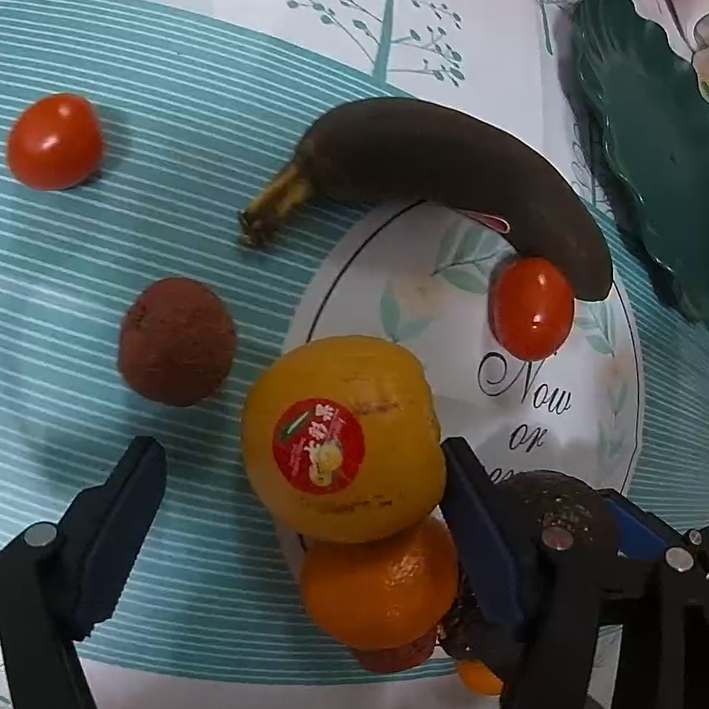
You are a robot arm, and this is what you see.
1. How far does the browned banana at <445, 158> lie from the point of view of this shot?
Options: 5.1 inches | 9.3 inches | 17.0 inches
5.1 inches
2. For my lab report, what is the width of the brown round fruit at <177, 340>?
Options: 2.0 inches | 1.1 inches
1.1 inches
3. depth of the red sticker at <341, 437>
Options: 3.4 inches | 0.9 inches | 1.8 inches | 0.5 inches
3.4 inches
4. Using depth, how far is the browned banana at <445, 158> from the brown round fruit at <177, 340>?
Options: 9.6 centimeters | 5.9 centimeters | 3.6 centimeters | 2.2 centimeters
9.6 centimeters
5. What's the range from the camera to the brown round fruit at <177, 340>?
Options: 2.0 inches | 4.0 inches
4.0 inches
